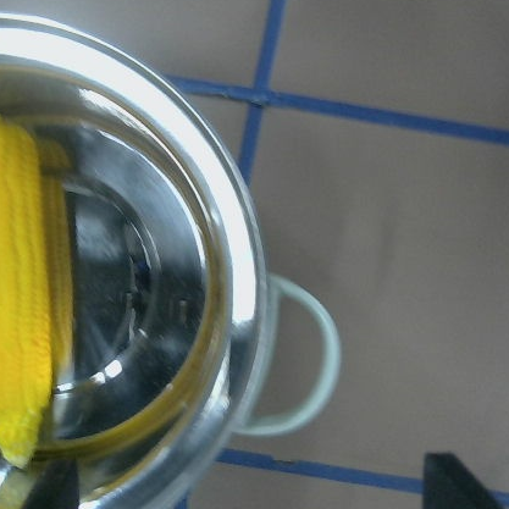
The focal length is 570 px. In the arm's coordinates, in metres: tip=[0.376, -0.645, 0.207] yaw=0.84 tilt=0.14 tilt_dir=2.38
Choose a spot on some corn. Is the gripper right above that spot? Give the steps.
Corn: pixel (3, 210)
Where the gripper would land: (233, 406)
Gap right in the image: about -0.110 m
Gap up in the image: about 0.093 m
Image right, in the arm's axes = (cos(yaw), sin(yaw)) = (cos(0.84), sin(0.84)) = (0.667, 0.745)
Image up, in the arm's axes = (-sin(yaw), cos(yaw)) = (-0.745, 0.667)
Move = gap right * image right + gap up * image up = -0.110 * (0.667, 0.745) + 0.093 * (-0.745, 0.667) = (-0.143, -0.020) m
Target = tip + move = (0.376, -0.645) + (-0.143, -0.020) = (0.233, -0.665) m
Distance to move = sqrt((-0.143)^2 + (-0.020)^2) = 0.144 m
Lined up (within 0.02 m)? 0.144 >= 0.02, so no
